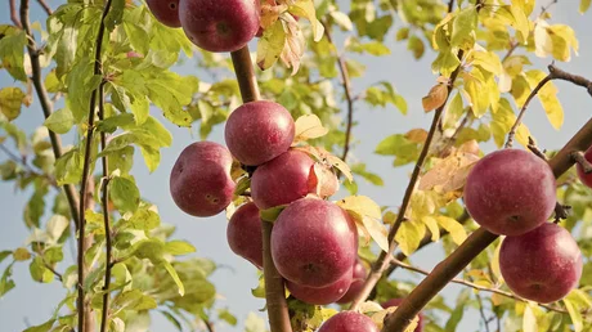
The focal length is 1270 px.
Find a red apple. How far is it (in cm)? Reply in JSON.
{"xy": [510, 192], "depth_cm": 103.1}
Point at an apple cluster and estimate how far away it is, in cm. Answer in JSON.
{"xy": [524, 224], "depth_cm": 105.7}
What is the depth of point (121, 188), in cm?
150.0
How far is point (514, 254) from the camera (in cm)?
112.6
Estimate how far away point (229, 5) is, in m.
1.23
